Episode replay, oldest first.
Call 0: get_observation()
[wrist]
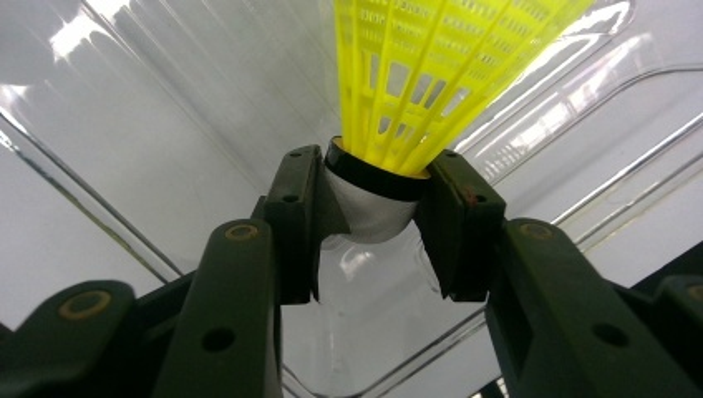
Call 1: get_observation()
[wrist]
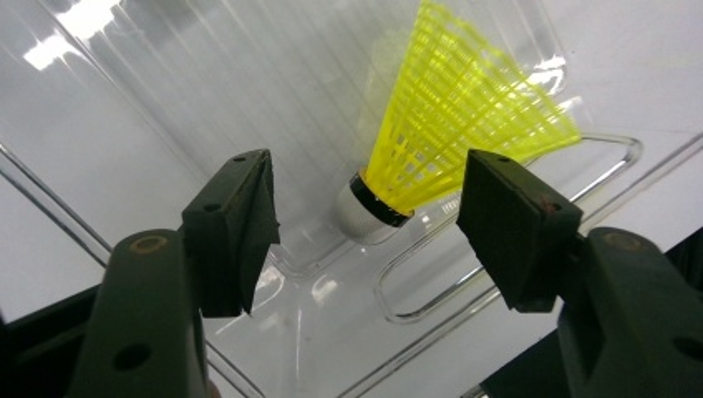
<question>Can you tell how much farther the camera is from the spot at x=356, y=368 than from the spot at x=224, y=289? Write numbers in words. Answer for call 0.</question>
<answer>One hundred twelve millimetres</answer>
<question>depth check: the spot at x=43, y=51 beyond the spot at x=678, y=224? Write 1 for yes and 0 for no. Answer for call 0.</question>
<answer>0</answer>
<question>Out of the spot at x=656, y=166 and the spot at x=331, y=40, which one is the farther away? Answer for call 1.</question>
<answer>The spot at x=656, y=166</answer>
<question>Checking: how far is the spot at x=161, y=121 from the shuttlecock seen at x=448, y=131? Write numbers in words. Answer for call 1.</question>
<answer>One hundred seven millimetres</answer>
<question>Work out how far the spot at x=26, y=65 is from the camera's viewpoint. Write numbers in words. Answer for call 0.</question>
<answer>One hundred eighteen millimetres</answer>
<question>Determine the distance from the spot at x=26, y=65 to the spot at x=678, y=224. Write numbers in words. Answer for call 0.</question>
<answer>Two hundred seventy-two millimetres</answer>
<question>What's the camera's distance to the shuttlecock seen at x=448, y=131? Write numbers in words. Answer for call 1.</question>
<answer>One hundred eighteen millimetres</answer>
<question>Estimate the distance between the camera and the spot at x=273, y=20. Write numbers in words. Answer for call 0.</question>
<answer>One hundred twenty-two millimetres</answer>
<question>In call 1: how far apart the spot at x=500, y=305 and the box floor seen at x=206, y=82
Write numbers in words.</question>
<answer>One hundred seventy-three millimetres</answer>
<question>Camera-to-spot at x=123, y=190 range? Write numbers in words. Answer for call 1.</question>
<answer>One hundred forty-two millimetres</answer>
